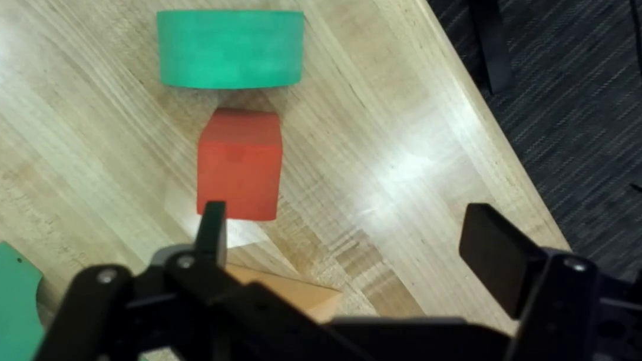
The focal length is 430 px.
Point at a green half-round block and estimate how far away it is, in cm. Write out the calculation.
Position in the image: (230, 49)
Edges: (159, 49), (302, 49)
Size in pixels = 302 - 159 = 143 px
True size ≈ 7.6 cm
Depth = focal length × true size / size in pixels = 430 × 7.6 / 143 = 22.9 cm
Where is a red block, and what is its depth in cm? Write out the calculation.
Position in the image: (240, 151)
Edges: (198, 159), (280, 168)
Size in pixels = √((280 - 198)² + (168 - 159)²) = 82 px
True size ≈ 3.6 cm
Depth = focal length × true size / size in pixels = 430 × 3.6 / 82 = 18.9 cm
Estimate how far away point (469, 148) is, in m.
0.27
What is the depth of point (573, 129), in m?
1.31
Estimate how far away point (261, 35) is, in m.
0.21
